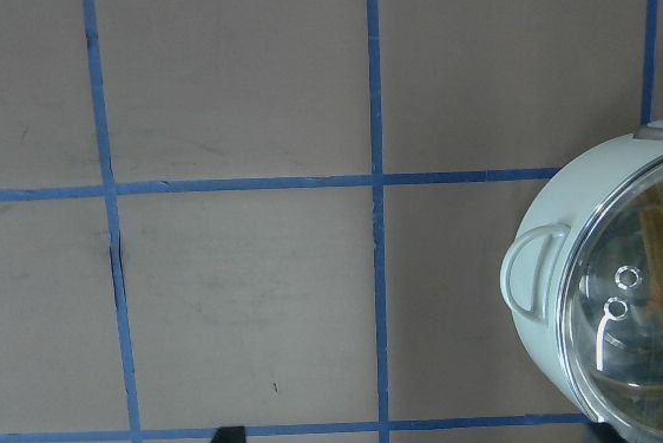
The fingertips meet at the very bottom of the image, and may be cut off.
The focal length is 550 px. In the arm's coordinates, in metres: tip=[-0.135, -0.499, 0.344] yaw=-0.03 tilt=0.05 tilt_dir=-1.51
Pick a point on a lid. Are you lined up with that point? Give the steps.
Lid: at (655, 259)
Going straight down, the gripper lands at: (378, 245)
Offset right in the picture: about 0.230 m
Offset up in the picture: about -0.007 m
Picture right, in the arm's axes = (cos(yaw), sin(yaw)) = (cos(-0.03), sin(-0.03)) = (1.000, -0.030)
Picture up, in the arm's axes = (-sin(yaw), cos(yaw)) = (0.030, 1.000)
Move = offset right * picture right + offset up * picture up = 0.230 * (1.000, -0.030) + (-0.007) * (0.030, 1.000) = (0.230, -0.014) m
Target = tip + move = (-0.135, -0.499) + (0.230, -0.014) = (0.095, -0.513) m
Distance to move = sqrt(0.230^2 + (-0.014)^2) = 0.230 m
Lined up (within 0.02 m)? 0.230 >= 0.02, so no
